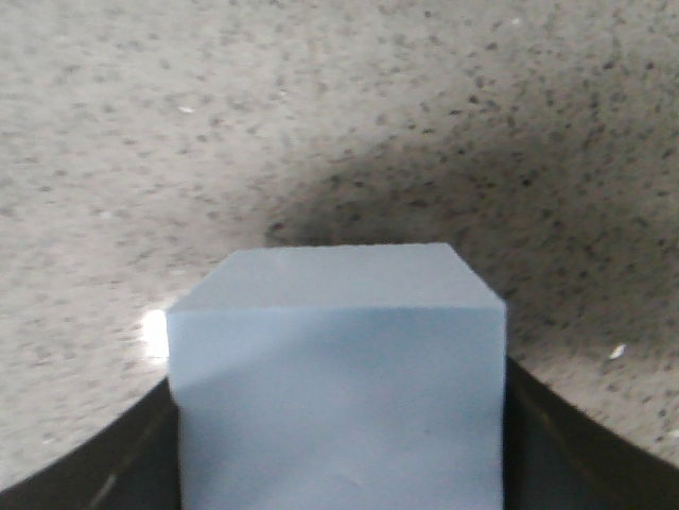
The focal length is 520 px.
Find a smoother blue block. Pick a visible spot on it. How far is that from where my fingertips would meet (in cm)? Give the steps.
Where the fingertips would meet: pixel (349, 386), depth ≈ 11.7 cm
Smoother blue block: pixel (337, 372), depth ≈ 9.2 cm
Forward = object depth - fingertip depth = 9.2 - 11.7 = -2.5 cm
Right of the fingertips ≈ -0.3 cm
Down from the fingertips ≈ -0.9 cm
Straight-line distance = sqrt(forward^2 + right^2 + down^2) = sqrt((-2.5)^2 + (-0.3)^2 + (-0.9)^2) = 2.7 cm
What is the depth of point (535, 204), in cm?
15.1
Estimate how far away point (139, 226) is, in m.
0.164
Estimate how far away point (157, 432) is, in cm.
8.1
